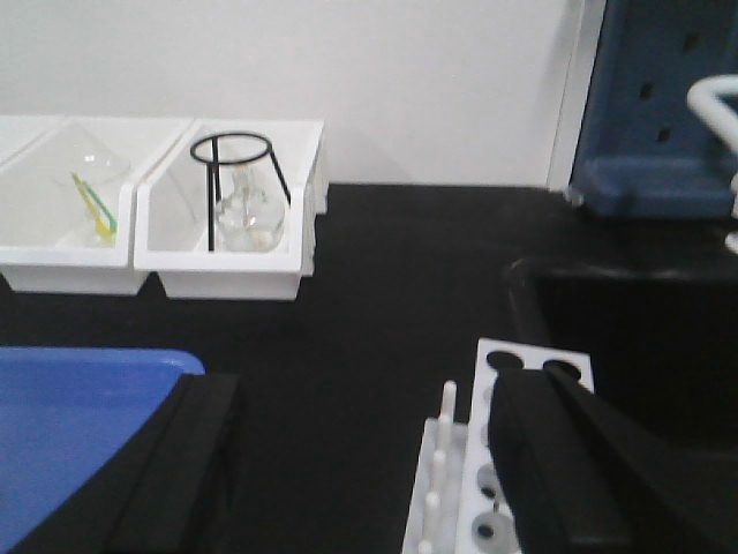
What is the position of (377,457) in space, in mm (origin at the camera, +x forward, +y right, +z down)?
(412, 6, 141)

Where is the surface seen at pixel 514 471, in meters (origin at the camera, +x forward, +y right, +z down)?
(0.100, 0.025, 0.037)

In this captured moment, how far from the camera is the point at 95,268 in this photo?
54.6 centimetres

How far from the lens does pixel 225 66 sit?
27.72 inches

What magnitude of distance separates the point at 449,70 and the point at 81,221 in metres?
0.453

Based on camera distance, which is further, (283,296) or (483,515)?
(283,296)

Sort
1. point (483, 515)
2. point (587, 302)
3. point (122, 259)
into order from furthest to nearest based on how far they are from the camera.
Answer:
point (587, 302) > point (122, 259) > point (483, 515)

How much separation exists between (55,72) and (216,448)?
0.775 meters

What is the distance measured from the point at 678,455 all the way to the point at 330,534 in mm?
322

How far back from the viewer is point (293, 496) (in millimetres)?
387

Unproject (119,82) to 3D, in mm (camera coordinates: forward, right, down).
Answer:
(723, -314, -226)

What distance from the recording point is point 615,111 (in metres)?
0.676

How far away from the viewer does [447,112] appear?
719mm

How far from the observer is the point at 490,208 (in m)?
0.713

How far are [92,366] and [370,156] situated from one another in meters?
0.437

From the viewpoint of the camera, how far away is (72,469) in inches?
16.07

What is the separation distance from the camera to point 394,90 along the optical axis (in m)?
0.708

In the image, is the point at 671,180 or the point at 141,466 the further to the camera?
the point at 671,180

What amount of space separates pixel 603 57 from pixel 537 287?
0.283 metres

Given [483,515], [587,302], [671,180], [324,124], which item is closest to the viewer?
[483,515]

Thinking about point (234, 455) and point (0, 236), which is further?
point (0, 236)

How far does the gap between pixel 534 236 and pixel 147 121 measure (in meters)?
0.477

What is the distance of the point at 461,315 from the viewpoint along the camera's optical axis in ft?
1.775
